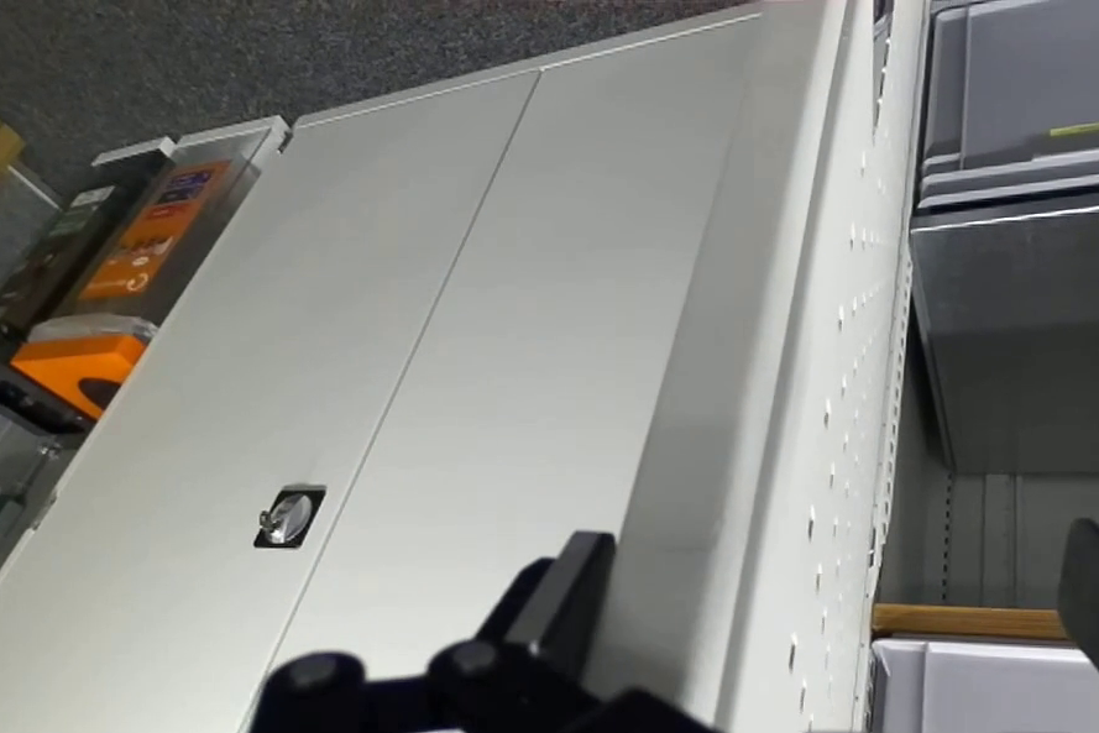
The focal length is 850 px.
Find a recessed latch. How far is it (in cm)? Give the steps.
Position in the image: (287, 517)
Edges: (272, 548), (301, 486)
Size in the image = √((301 - 272)² + (548 - 486)²) = 68 px
Actual size ≈ 9.0 cm
Depth = focal length · actual size / size in the image = 850 · 9.0 / 68 = 112.5 cm
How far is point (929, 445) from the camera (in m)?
1.425
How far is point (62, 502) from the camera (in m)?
1.391
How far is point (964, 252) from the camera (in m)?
1.076
